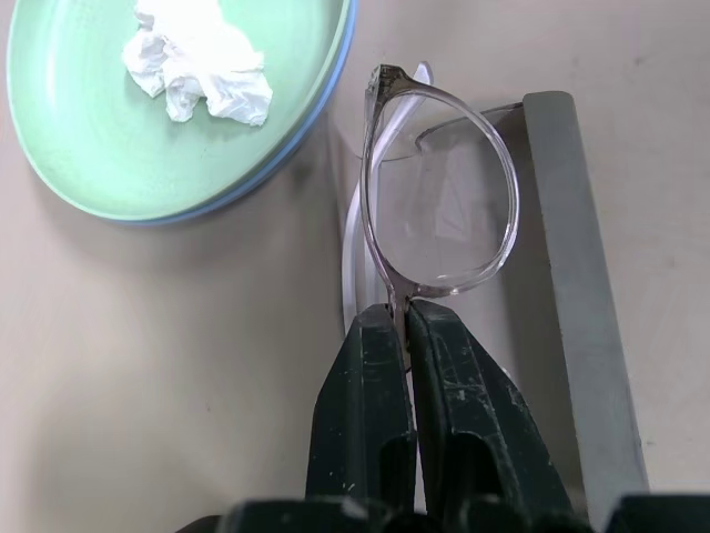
Along the camera's viewing axis, the point at 253,262 is twenty centimetres out.
The distance between the camera and the crumpled white tissue at 201,61 comes out to twenty centimetres.
Between the mint green plate at 101,146 and the point at 650,395, the nearer to the camera turns out to be the point at 650,395.
The light blue plate at 291,146 and the point at 23,178 differ in depth, and the closer of them is the light blue plate at 291,146.
The point at 60,398 lies at roughly twenty-four centimetres from the camera.
Out of the point at 254,299 and the point at 459,341, the one further from the camera is the point at 254,299.
The Euclidean distance from the mint green plate at 101,146 to the light blue plate at 291,146 measures twelve centimetres.
The point at 225,368 sits twenty-one centimetres from the camera.
